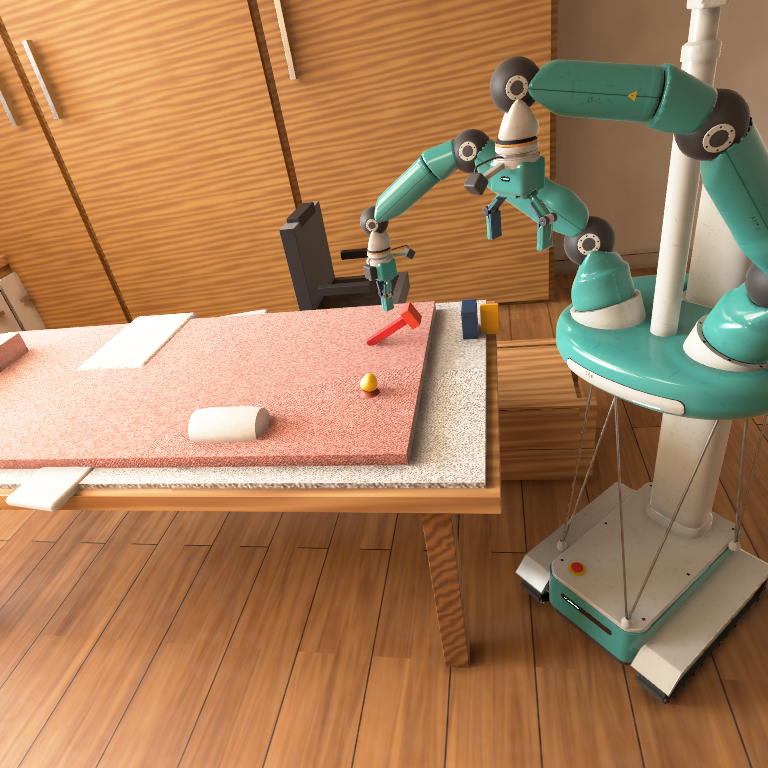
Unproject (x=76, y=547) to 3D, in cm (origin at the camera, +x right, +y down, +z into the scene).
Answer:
(-126.8, 67.4, 227.0)

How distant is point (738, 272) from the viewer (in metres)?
1.187

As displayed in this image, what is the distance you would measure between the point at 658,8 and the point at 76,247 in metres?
3.833

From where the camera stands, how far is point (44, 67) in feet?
10.349

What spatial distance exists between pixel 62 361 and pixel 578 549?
1.813m

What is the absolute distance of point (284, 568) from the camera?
2.013 m

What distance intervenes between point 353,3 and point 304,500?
104.19 inches

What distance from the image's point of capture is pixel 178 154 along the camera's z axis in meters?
3.310

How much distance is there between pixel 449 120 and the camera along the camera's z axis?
297.9cm

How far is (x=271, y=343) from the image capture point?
5.875ft

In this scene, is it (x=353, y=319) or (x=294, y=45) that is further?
(x=294, y=45)

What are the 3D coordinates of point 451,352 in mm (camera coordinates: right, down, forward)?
(200, -94, 1634)

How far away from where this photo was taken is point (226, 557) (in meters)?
2.101

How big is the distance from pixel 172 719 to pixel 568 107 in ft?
5.984

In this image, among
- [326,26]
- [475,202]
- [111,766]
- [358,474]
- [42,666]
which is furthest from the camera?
[475,202]

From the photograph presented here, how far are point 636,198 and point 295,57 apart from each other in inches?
87.66

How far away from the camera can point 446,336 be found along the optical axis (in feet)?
5.652

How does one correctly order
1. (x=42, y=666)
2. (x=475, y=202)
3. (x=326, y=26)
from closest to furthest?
1. (x=42, y=666)
2. (x=326, y=26)
3. (x=475, y=202)

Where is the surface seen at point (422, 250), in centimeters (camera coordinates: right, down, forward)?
(23.8, -82.5, 340.2)

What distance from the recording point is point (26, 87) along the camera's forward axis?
128.08 inches

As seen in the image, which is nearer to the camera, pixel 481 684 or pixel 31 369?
pixel 481 684

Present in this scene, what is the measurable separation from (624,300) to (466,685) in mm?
1134

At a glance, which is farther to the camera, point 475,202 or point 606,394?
point 475,202
